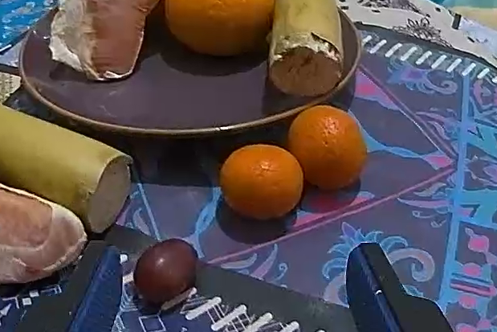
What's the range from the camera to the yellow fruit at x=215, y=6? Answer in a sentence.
The camera is separated from the yellow fruit at x=215, y=6 by 26 cm.

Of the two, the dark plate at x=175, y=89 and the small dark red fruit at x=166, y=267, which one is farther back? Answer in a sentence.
Depth comparison of the dark plate at x=175, y=89 and the small dark red fruit at x=166, y=267: the farther is the dark plate.

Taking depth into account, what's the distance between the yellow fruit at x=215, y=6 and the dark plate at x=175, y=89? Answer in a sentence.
In the real scene, the yellow fruit at x=215, y=6 and the dark plate at x=175, y=89 are separated by 5 cm, point to point.

